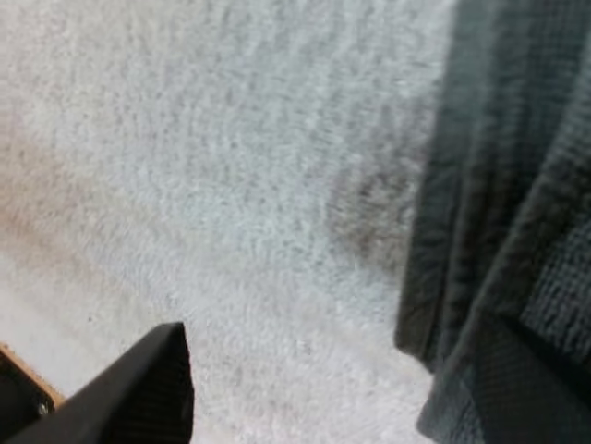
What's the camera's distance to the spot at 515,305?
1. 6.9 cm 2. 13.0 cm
2
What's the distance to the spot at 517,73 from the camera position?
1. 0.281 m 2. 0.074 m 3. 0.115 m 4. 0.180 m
3
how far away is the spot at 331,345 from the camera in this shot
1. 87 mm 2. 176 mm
2
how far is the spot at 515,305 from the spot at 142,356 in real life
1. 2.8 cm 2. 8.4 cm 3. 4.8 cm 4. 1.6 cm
2
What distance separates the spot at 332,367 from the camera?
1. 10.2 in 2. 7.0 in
2
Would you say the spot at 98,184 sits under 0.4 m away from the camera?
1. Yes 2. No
1
